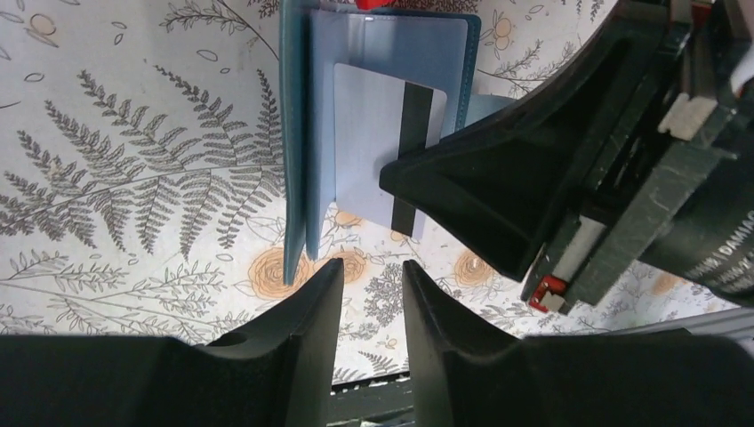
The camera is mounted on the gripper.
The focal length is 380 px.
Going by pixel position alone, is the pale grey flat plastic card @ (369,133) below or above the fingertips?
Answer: above
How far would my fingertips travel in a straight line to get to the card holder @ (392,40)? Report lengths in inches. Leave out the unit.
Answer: 4.5
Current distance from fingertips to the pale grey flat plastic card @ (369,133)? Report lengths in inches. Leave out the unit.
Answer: 2.6
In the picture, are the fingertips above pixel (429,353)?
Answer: yes
